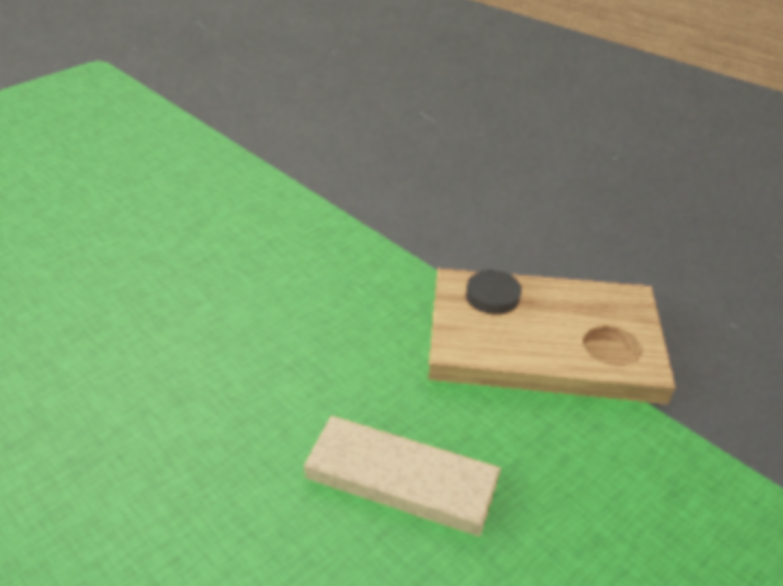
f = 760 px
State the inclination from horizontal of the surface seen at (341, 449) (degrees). ~0°
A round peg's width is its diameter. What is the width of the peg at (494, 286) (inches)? ~1.0 inches
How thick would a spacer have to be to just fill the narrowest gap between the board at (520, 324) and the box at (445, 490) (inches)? ~1.5 inches
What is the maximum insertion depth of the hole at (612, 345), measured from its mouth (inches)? ~0.3 inches
